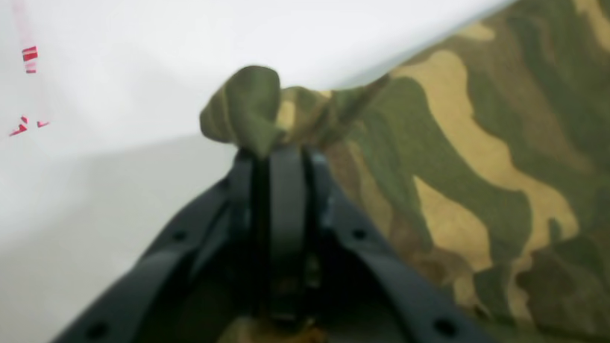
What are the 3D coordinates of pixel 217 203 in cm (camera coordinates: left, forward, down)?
(2.1, 9.7, 0.8)

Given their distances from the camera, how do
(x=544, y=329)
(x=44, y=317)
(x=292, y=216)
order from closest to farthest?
(x=292, y=216) → (x=544, y=329) → (x=44, y=317)

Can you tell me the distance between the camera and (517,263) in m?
0.15

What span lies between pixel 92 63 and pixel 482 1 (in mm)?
187

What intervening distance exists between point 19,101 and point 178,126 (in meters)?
0.11

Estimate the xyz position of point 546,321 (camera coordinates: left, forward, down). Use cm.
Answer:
(-8.4, 14.5, 5.3)

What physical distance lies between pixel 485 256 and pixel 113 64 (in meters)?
0.19

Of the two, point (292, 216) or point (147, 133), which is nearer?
point (292, 216)

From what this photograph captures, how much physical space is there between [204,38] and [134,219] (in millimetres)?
94

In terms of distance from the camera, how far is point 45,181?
0.686 ft

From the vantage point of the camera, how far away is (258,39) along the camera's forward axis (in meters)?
0.19

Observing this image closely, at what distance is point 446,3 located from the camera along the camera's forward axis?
17.1 cm

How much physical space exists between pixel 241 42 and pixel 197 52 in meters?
0.02

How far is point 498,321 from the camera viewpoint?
0.14 metres

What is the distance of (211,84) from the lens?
0.627 feet

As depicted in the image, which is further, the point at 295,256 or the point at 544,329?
the point at 544,329

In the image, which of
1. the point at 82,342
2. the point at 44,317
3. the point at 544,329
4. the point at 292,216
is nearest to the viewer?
the point at 82,342

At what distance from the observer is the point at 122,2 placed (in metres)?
0.21

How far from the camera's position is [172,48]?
198 millimetres

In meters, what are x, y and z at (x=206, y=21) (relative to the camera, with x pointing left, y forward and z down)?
(0.048, 0.195, -0.071)

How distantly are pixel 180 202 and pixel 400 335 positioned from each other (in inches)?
5.74

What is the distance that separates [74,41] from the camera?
214 millimetres
